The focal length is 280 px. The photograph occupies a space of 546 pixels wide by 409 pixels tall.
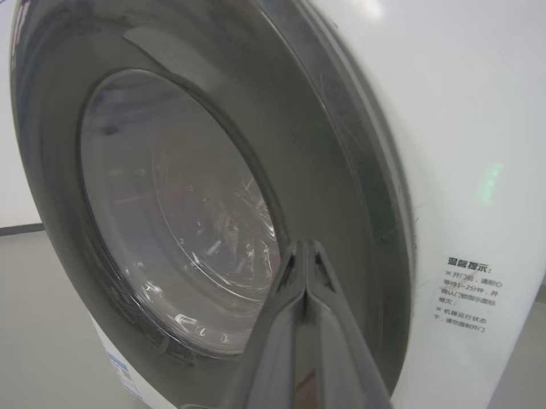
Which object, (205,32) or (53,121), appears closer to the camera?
(205,32)

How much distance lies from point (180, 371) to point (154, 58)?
1.192 feet

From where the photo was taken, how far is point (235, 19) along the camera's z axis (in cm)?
12.9

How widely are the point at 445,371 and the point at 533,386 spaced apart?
64.7 cm

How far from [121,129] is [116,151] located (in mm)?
35

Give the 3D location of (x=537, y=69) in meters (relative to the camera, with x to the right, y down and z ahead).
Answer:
(0.111, -0.057, 0.104)

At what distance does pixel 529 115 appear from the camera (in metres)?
0.110

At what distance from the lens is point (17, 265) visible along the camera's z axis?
110.3 cm

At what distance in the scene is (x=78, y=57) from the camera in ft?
0.734

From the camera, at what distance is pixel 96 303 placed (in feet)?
1.287

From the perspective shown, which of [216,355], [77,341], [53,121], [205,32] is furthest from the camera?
[77,341]

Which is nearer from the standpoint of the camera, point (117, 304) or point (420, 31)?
point (420, 31)

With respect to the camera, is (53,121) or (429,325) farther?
(53,121)

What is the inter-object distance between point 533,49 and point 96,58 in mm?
277

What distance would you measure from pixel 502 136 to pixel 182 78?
7.09 inches

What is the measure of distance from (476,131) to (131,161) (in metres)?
0.320

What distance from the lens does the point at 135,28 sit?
0.176m

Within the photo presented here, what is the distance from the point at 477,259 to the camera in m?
0.141

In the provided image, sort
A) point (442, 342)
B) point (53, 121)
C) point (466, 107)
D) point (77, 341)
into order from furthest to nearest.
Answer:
point (77, 341) → point (53, 121) → point (442, 342) → point (466, 107)

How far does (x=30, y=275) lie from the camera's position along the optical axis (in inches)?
41.54

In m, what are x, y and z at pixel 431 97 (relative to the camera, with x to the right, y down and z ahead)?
(0.077, -0.052, 0.129)

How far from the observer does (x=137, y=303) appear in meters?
0.389

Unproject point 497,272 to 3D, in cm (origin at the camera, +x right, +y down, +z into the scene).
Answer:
(12.0, 3.7, 13.7)
